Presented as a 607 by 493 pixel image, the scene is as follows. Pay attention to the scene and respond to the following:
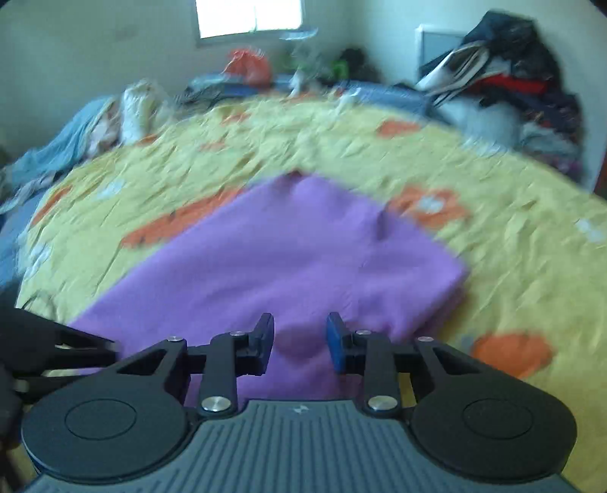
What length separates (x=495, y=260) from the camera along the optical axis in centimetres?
22.9

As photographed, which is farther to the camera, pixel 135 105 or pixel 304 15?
pixel 304 15

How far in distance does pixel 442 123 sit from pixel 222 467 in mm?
1051

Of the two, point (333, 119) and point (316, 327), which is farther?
point (333, 119)

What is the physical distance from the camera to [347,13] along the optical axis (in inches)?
86.46

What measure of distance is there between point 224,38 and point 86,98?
121.8 centimetres

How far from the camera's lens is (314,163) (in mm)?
421

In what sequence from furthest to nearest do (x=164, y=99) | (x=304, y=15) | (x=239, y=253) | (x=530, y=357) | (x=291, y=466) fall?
1. (x=304, y=15)
2. (x=164, y=99)
3. (x=239, y=253)
4. (x=530, y=357)
5. (x=291, y=466)

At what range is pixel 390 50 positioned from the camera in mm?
2170

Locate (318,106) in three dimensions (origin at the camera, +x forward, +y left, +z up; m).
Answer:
(0.723, -0.050, 0.414)

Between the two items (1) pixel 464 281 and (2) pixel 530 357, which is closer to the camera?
(2) pixel 530 357

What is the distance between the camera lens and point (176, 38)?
5.224ft

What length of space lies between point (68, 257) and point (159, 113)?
68.6cm

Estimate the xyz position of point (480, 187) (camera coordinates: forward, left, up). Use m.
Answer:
(0.337, -0.254, 0.093)

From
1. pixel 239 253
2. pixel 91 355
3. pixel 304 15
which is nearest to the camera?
pixel 91 355

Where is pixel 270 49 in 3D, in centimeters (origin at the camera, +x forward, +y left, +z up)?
(207.0, 27.9, 183.7)

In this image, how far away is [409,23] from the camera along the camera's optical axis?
1.822 metres

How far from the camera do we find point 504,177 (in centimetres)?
36.1

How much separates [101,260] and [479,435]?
1.242 feet

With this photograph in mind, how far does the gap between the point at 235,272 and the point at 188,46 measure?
7.794ft

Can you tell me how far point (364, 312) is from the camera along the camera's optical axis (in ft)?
0.611

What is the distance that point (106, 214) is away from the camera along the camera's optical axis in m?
0.376

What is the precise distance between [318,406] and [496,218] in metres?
0.328
